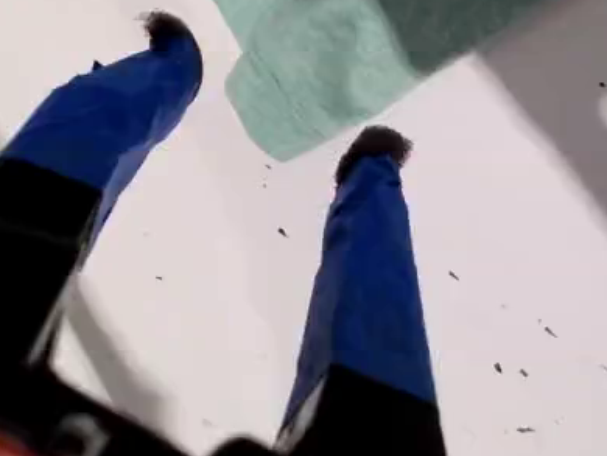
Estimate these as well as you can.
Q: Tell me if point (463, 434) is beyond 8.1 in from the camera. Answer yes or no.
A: Yes
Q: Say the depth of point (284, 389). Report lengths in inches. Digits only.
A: 13
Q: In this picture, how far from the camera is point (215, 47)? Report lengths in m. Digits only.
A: 0.26
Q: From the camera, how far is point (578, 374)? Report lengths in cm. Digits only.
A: 24
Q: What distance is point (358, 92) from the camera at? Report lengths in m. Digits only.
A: 0.23
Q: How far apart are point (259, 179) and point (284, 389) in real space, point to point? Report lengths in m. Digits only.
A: 0.11
